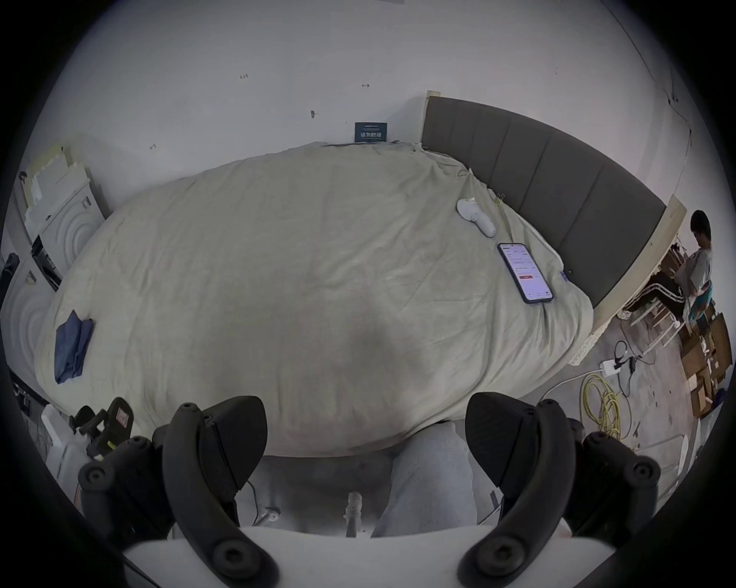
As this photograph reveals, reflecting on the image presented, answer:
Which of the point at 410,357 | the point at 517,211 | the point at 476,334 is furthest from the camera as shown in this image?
the point at 517,211

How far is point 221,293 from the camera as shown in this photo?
0.333 metres

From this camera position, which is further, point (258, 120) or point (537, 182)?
point (258, 120)

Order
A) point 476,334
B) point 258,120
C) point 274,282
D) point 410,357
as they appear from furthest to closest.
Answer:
point 258,120 → point 274,282 → point 476,334 → point 410,357

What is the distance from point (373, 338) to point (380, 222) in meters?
0.275

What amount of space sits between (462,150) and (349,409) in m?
0.890

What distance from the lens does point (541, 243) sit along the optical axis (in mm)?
399

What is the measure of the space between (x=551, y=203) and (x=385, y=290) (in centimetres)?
46.5

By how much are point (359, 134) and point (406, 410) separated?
126.3cm

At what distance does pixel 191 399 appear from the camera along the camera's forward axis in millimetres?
216

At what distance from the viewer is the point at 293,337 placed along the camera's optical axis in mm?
296

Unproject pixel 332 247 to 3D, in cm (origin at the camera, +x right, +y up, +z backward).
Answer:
(-6.9, 9.0, -41.0)

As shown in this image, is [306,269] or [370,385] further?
[306,269]

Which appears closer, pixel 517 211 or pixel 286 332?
pixel 286 332

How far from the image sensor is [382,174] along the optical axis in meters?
0.625

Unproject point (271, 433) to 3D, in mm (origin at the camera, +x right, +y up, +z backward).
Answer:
(-121, -176, -221)

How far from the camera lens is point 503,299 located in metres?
0.349

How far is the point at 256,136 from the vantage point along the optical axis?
0.846 m

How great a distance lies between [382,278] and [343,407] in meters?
0.215

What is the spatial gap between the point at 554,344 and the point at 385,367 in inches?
12.55

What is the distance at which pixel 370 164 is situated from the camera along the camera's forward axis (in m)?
0.690

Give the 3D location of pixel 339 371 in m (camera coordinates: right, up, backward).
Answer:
(-0.038, -0.101, -0.273)

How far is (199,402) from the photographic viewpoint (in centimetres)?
21.7
